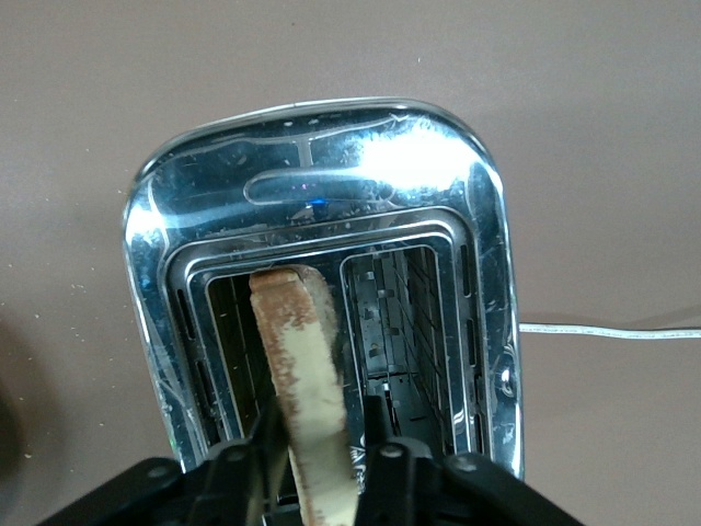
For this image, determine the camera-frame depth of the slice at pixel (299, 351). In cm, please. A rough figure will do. 14 centimetres
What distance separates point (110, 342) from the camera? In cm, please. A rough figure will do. 35 centimetres
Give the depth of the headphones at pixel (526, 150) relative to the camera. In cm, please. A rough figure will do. not in frame
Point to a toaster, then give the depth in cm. (317, 163), 15 centimetres
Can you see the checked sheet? no
